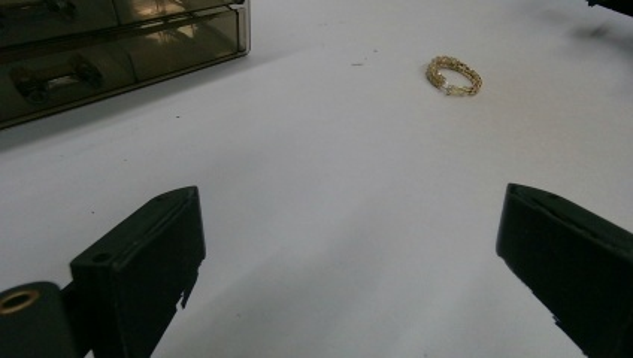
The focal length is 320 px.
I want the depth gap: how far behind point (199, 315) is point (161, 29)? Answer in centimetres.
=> 6.5 cm.
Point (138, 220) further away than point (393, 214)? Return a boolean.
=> False
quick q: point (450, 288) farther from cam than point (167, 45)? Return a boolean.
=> False
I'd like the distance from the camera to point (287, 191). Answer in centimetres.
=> 16.0 cm.
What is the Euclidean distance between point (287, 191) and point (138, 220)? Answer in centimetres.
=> 9.2 cm.
